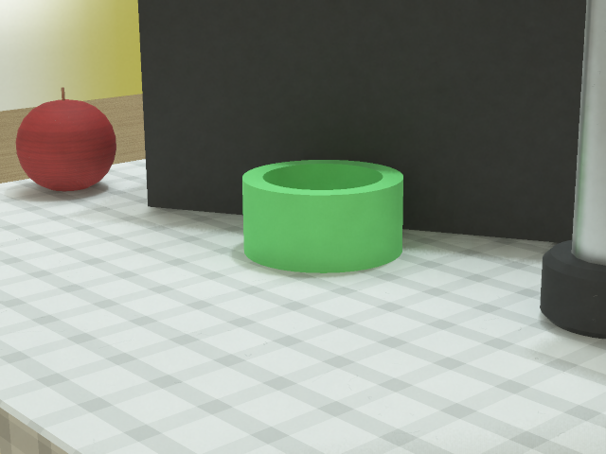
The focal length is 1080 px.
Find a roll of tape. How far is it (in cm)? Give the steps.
Position in the image: (323, 216)
Edge pixels: (243, 216), (401, 216)
Apparent size = 401 - 243 = 158 px
Actual size ≈ 9.8 cm
Depth = focal length * actual size / apparent size = 1080 * 9.8 / 158 = 67.0 cm
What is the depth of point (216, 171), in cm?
76.7
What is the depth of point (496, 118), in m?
0.687
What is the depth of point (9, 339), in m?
0.544
